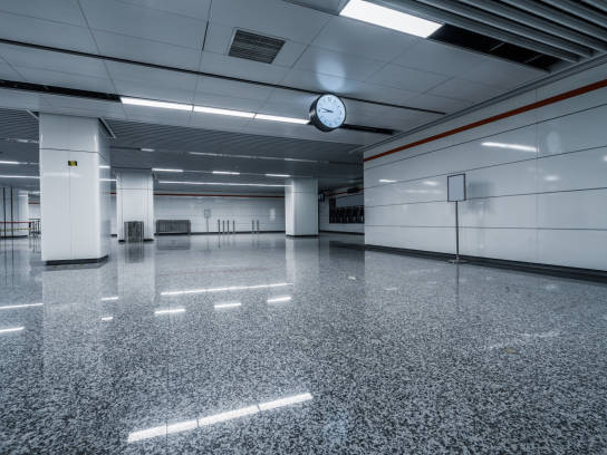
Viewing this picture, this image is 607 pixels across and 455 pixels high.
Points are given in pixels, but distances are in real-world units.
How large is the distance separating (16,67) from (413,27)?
6.62m

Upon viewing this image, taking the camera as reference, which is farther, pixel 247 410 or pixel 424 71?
pixel 424 71

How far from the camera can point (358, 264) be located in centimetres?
742

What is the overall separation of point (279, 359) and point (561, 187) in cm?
643

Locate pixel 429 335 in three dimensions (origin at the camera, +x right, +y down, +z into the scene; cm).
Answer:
(112, 96, 279)

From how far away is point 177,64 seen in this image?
17.3 ft

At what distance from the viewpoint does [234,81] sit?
599cm

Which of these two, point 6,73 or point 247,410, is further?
point 6,73

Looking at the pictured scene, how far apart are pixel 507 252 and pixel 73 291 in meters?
8.33

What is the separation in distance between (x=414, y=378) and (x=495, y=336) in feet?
4.07

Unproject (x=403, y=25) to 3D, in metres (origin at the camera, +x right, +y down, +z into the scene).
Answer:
(1.39, -2.83, 4.33)

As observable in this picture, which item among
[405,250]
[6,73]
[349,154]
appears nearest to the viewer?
[6,73]

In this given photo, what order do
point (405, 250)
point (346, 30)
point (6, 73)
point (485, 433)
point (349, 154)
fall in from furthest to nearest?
point (349, 154)
point (405, 250)
point (6, 73)
point (346, 30)
point (485, 433)

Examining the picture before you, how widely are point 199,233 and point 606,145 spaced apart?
83.5 ft

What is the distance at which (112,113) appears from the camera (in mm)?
7433

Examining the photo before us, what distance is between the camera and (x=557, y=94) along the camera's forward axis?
5.97 meters

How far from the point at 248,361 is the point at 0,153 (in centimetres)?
1526

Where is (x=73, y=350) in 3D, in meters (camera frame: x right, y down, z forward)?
(-1.85, 0.99, 2.42)

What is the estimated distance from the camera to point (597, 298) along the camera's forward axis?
4114mm

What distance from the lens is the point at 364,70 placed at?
5.63 metres

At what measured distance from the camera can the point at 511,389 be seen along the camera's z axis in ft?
6.18

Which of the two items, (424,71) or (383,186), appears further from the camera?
(383,186)

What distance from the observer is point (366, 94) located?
6.68m
